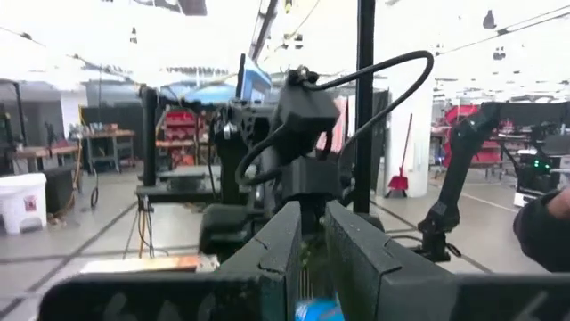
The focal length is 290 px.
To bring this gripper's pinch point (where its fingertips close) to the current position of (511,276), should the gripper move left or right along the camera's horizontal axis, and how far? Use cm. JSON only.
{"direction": "right", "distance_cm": 1.8}

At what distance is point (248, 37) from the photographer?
175.20 inches

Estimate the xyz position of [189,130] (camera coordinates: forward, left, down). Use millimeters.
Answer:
(5668, 1933, -645)

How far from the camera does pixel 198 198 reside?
1.140 meters

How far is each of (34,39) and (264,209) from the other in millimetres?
5898

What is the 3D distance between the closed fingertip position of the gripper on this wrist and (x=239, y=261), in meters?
0.051

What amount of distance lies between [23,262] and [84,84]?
3.273 meters

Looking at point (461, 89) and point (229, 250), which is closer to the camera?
point (229, 250)

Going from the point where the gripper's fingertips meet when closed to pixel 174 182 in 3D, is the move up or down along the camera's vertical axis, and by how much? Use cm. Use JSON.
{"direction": "down", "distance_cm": 5.9}

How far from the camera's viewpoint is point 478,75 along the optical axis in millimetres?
4810

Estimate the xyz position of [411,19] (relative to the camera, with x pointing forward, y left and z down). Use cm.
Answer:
(441.0, -191.7, -222.2)

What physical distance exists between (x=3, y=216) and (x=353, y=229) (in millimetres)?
4339

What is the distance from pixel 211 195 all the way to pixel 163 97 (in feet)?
1.520

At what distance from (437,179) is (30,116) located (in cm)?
691.6

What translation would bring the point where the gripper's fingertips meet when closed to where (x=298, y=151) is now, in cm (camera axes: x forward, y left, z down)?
(18.4, -0.1, -3.2)

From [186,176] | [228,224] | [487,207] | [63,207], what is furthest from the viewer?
[487,207]

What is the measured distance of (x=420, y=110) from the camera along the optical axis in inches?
171.43

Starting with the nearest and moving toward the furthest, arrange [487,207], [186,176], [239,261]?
[239,261]
[186,176]
[487,207]

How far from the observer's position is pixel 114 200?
449.0cm

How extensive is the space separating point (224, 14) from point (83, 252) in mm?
3564

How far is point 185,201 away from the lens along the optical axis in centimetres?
114.7

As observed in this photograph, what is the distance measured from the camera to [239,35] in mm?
4418

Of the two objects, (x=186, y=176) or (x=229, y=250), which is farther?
(x=186, y=176)

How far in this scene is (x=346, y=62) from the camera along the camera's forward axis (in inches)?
190.78

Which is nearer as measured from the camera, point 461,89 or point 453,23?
point 453,23

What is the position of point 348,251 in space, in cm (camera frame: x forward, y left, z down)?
(7.8, -1.6, 2.4)

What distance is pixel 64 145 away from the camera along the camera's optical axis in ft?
15.356
